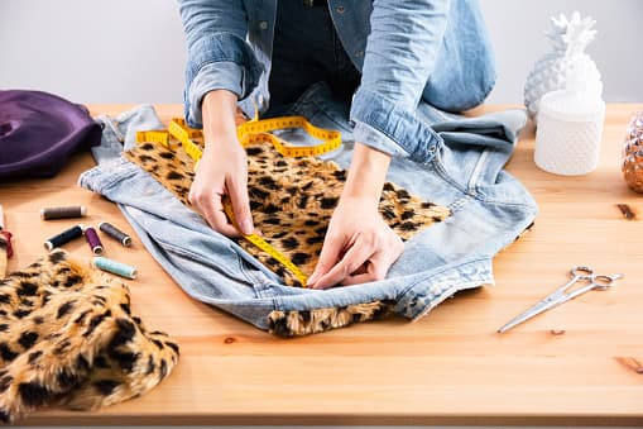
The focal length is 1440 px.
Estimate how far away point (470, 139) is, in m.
2.146
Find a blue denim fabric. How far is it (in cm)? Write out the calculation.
Location: (421, 257)
Opposite edges: (84, 185), (534, 208)
Span in pixels = √((534 - 84)² + (208 - 185)²) = 451 px
Physical span ≈ 61.2 cm
Depth = focal length × physical span / span in pixels = 1440 × 61.2 / 451 = 195.4 cm
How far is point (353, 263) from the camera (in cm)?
182.4
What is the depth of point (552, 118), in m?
2.099
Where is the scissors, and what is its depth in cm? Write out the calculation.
Location: (566, 292)
Opposite edges: (498, 329), (623, 275)
Span in pixels = √((623 - 498)² + (329 - 275)²) = 136 px
Physical span ≈ 17.7 cm
Depth = focal length × physical span / span in pixels = 1440 × 17.7 / 136 = 187.4 cm
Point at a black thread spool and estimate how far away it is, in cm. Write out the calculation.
Location: (63, 237)
Opposite edges: (44, 247), (81, 228)
Span in pixels = √((81 - 44)² + (247 - 228)²) = 42 px
Physical span ≈ 5.6 cm
Depth = focal length × physical span / span in pixels = 1440 × 5.6 / 42 = 192.0 cm
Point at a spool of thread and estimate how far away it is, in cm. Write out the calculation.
Location: (63, 211)
Opposite edges: (41, 214), (86, 210)
Span in pixels = √((86 - 41)² + (214 - 210)²) = 45 px
Physical span ≈ 6.4 cm
Depth = focal length × physical span / span in pixels = 1440 × 6.4 / 45 = 204.8 cm
